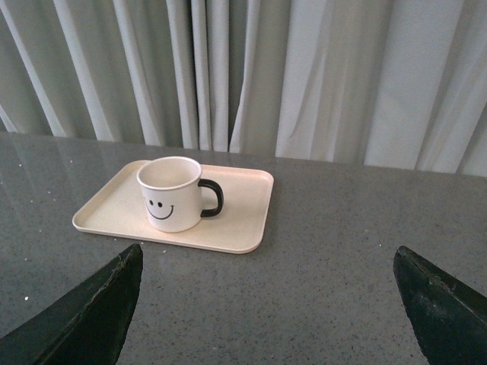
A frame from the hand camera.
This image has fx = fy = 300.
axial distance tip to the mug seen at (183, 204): 11 inches
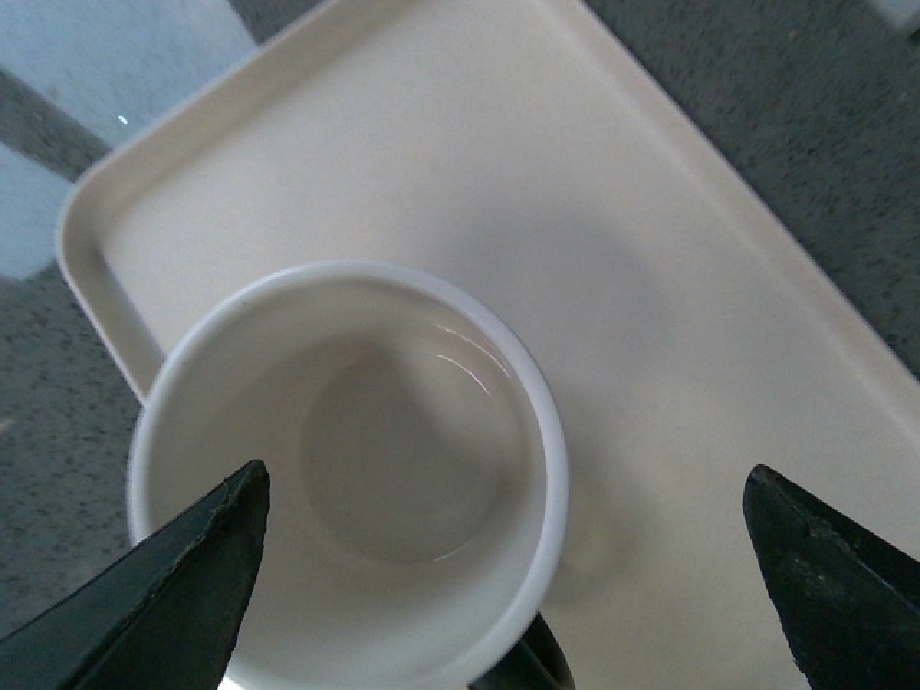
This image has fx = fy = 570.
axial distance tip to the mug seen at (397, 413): 4 inches
